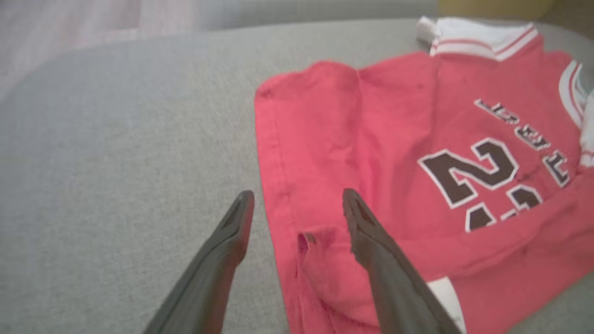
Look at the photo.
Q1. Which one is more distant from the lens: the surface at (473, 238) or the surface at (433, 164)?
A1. the surface at (433, 164)

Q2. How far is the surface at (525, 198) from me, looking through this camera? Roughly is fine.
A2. 7 inches

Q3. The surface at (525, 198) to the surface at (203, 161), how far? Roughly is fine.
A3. 10 inches

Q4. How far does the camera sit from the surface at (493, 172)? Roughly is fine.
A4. 7 inches

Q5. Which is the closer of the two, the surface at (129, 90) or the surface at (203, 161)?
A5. the surface at (203, 161)

